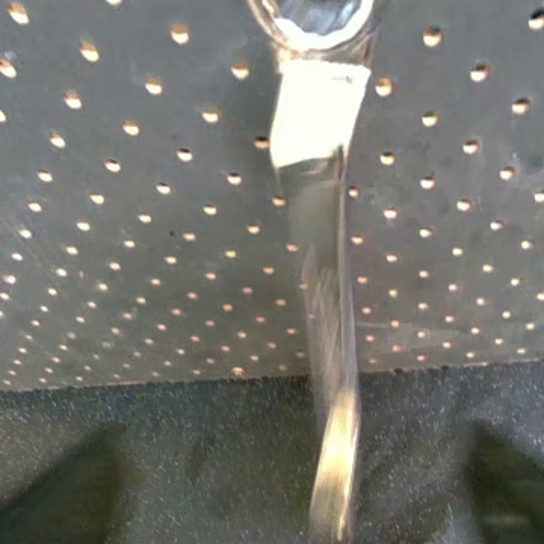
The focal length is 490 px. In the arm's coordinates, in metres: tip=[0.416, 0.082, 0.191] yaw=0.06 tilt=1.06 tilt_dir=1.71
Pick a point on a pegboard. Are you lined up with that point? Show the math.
Pegboard: pixel (50, 250)
Where the gripper would land if it went straight down: (345, 542)
Gap right in the image ≈ -0.111 m
Gap up in the image ≈ 0.093 m
Image right, in the arm's axes = (cos(yaw), sin(yaw)) = (cos(0.06), sin(0.06)) = (0.998, 0.060)
Image up, in the arm's axes = (-sin(yaw), cos(yaw)) = (-0.060, 0.998)
Move = gap right * image right + gap up * image up = -0.111 * (0.998, 0.060) + 0.093 * (-0.060, 0.998) = (-0.116, 0.086) m
Target = tip + move = (0.416, 0.082) + (-0.116, 0.086) = (0.300, 0.168) m
Length of the move = sqrt((-0.116)^2 + 0.086^2) = 0.144 m
Lined up (within 0.02 m)? 0.144 >= 0.02, so no
